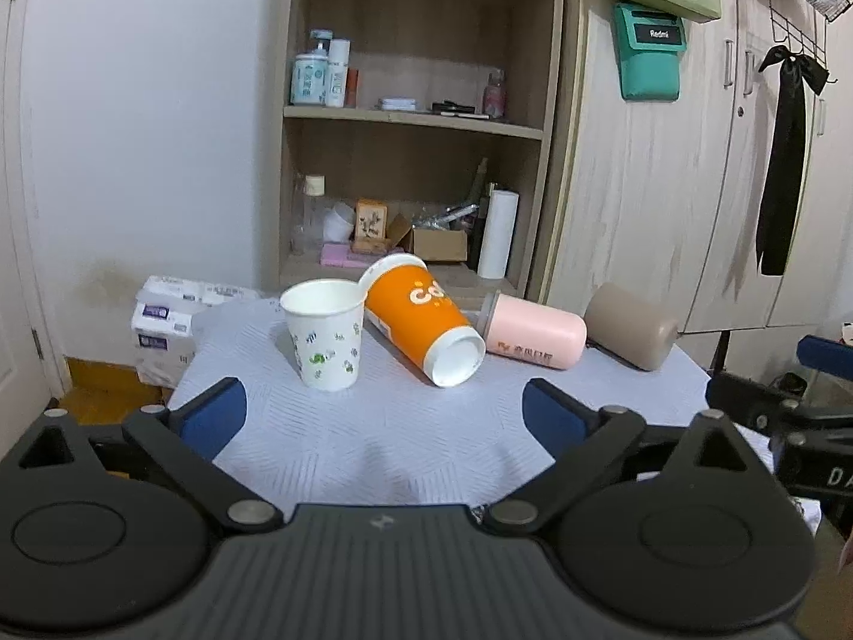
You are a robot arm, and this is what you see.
Query: If a pointer landed on the pink bottle at 518,328 when it was meant for the white floral paper cup at 329,367, which direction would correct it, right or left?
Result: left
Query: Moving rightward in the image from the pink bottle at 518,328, is the gripper heading away from or toward the white floral paper cup at 329,367?
Result: away from
